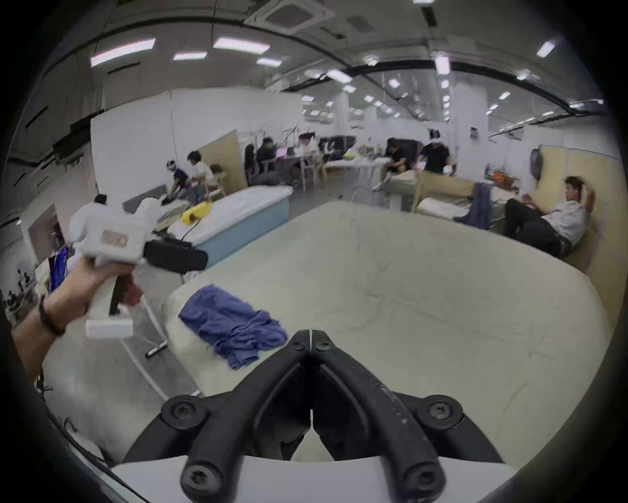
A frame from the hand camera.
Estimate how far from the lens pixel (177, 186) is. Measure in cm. Around 298.1 cm.
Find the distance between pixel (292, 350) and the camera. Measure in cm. Around 8.4 cm.
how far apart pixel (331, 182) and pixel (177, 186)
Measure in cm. Around 351.1 cm.
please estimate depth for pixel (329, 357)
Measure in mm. Around 77 mm.
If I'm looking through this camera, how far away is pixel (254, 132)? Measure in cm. Around 373.1 cm.
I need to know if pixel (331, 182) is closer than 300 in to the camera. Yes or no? Yes.
